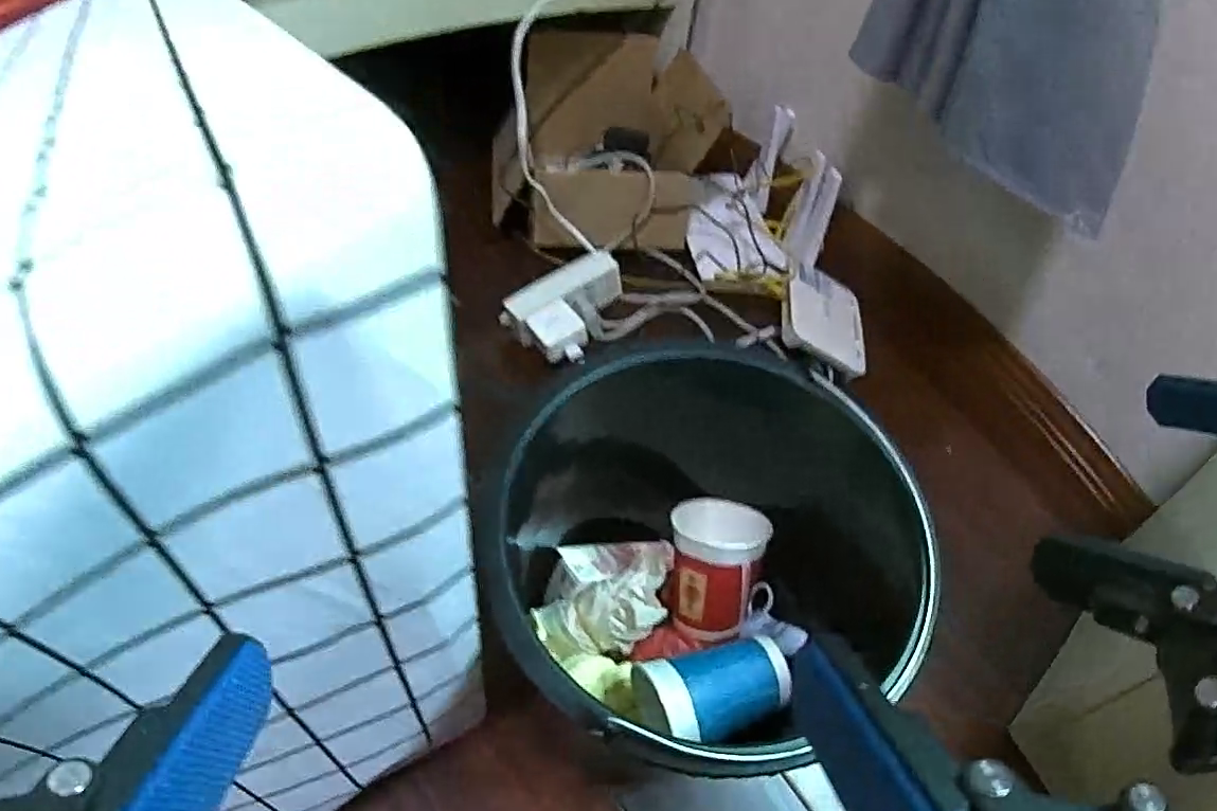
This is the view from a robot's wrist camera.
<question>wondering how long the red cup near (721,538) is
[A] 2.1 in
[B] 3.8 in</question>
<answer>[B] 3.8 in</answer>
<question>So which is further, the blue cup near (703,696) or the red cup near (721,538)?
[A] the blue cup
[B] the red cup</question>
<answer>[B] the red cup</answer>
